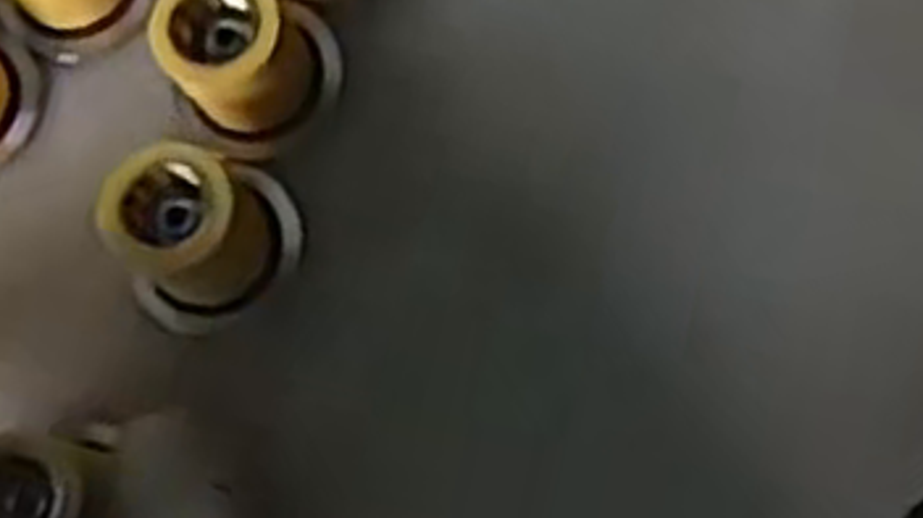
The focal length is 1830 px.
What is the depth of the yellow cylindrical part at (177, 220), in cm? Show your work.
Edge pixels: (124, 160), (255, 296)
Real size ≈ 3.2 cm
Size in pixels = √((255 − 124)² + (296 − 160)²) = 189 px
Depth = focal length × real size / size in pixels = 1830 × 3.2 / 189 = 31.0 cm
